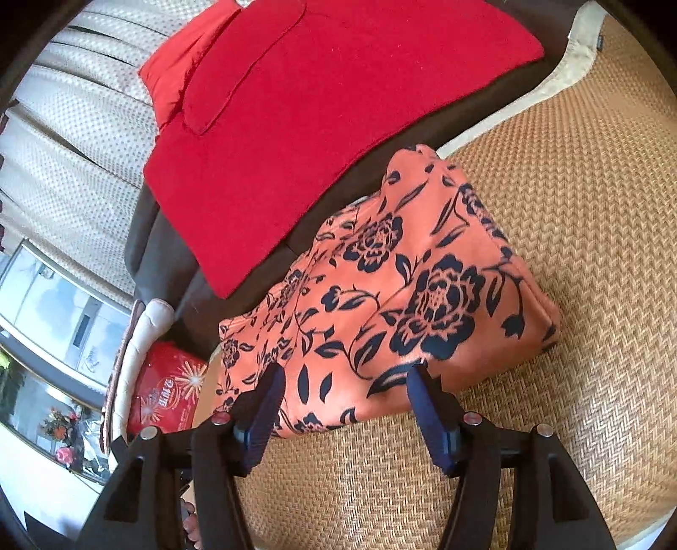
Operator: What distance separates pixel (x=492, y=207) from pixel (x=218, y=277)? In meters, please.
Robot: about 0.56 m
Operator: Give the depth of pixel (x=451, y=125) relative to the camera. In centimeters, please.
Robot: about 30 cm
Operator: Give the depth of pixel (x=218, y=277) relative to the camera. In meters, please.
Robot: about 0.56 m
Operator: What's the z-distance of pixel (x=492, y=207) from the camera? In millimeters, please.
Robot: about 189 mm
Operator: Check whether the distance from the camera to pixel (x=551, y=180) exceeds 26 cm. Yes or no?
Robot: no
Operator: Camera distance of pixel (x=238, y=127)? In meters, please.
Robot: about 0.40 m
